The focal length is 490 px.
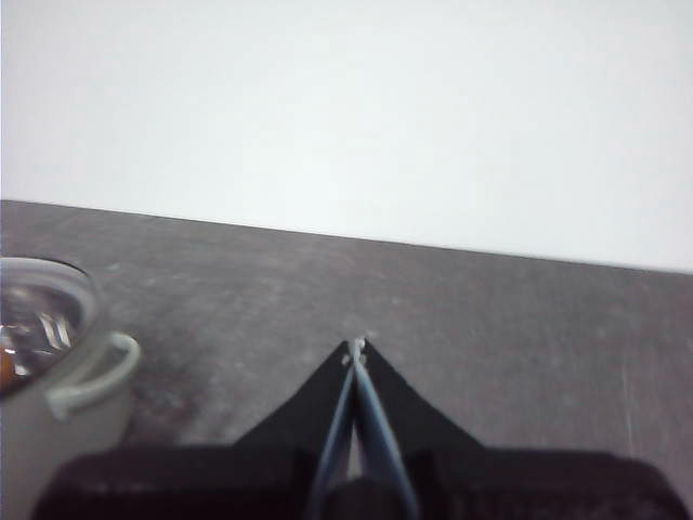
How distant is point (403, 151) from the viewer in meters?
0.770

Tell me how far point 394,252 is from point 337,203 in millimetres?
133

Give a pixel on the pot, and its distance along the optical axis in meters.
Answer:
(49, 369), 0.321 meters

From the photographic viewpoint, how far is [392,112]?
2.452ft

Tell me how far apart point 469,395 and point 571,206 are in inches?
15.51

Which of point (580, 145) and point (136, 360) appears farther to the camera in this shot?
point (580, 145)

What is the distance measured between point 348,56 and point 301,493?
2.431ft

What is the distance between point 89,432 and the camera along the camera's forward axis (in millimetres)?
356

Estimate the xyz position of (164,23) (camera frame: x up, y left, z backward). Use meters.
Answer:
(0.367, 0.298, -0.765)

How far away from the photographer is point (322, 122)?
30.69 inches

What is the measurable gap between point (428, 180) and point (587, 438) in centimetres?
45.0

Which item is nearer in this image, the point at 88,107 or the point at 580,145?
the point at 580,145

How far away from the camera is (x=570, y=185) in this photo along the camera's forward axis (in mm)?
736

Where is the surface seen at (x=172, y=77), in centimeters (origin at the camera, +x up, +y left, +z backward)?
(29.6, 29.8, -80.1)

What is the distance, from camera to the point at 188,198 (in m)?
0.898

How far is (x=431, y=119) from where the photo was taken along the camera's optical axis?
739 mm

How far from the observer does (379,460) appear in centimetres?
9.1

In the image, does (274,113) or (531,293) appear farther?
(274,113)
